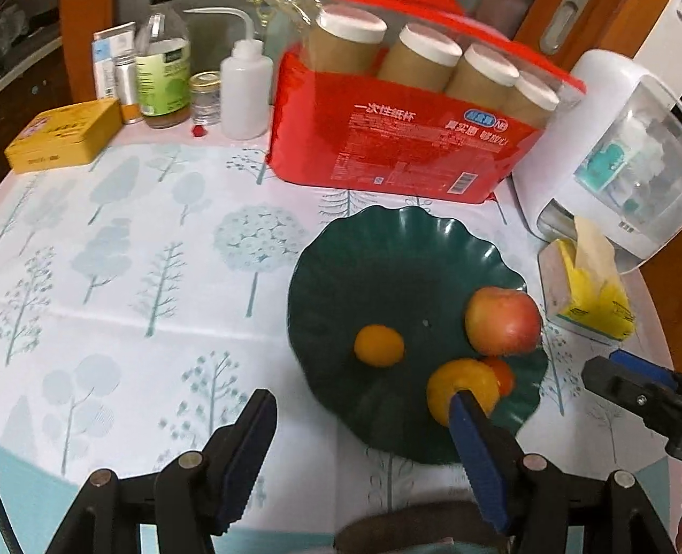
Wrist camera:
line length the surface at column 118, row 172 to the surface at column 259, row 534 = 40 cm
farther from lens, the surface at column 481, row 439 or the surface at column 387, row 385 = the surface at column 387, row 385
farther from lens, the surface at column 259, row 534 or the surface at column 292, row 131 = the surface at column 292, row 131
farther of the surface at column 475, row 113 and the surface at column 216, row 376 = the surface at column 475, row 113
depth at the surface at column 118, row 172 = 32 cm
